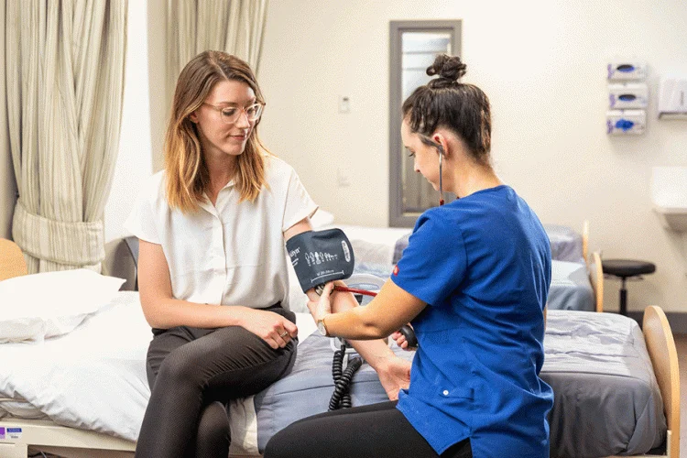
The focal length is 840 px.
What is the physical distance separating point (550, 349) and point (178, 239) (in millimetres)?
1080

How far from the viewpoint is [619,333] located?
2.59m

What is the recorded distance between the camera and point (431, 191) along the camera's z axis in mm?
5969

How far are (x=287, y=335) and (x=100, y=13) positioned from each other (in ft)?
5.35

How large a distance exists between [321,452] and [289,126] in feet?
13.6

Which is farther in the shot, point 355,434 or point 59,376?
point 59,376

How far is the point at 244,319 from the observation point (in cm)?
211

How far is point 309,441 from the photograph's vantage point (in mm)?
1690

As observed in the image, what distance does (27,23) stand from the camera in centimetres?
299

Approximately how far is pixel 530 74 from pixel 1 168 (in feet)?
11.5

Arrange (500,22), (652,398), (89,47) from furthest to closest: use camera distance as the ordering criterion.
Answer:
1. (500,22)
2. (89,47)
3. (652,398)

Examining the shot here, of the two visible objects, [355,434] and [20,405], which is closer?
[355,434]

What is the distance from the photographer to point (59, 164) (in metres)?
3.06

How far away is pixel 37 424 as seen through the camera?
2330 millimetres

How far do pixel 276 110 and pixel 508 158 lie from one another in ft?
5.20

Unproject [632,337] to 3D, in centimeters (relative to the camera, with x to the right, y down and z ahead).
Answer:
(88, 33, 255)

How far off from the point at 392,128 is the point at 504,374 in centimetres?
407

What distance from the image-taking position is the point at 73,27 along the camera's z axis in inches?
120

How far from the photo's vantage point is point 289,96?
5648mm

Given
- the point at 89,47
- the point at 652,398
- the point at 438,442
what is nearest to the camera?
the point at 438,442

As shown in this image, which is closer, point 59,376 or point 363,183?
point 59,376

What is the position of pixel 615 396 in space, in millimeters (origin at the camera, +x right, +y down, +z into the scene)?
(670, 413, 2068)

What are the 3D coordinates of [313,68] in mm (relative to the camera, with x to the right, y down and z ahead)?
(-199, -1076, 5609)
